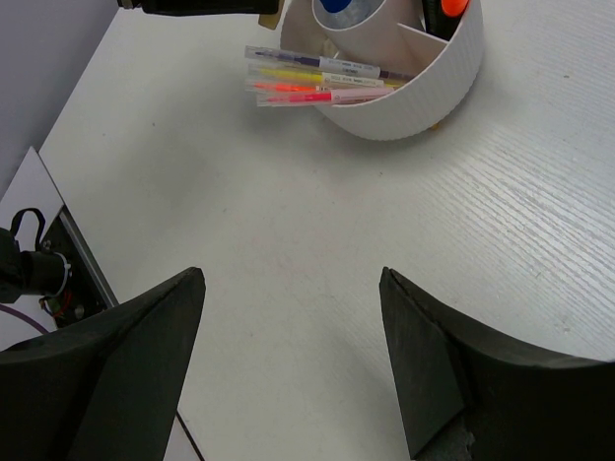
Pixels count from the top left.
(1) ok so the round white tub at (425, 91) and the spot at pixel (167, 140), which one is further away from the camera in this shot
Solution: Of the round white tub at (425, 91) and the spot at pixel (167, 140), the camera is farther from the spot at pixel (167, 140).
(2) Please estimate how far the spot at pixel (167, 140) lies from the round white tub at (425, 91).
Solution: The segment joining the spot at pixel (167, 140) and the round white tub at (425, 91) has a length of 37.5 cm.
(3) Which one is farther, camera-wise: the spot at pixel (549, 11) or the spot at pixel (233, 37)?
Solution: For the spot at pixel (549, 11) versus the spot at pixel (233, 37), the deeper object is the spot at pixel (233, 37).
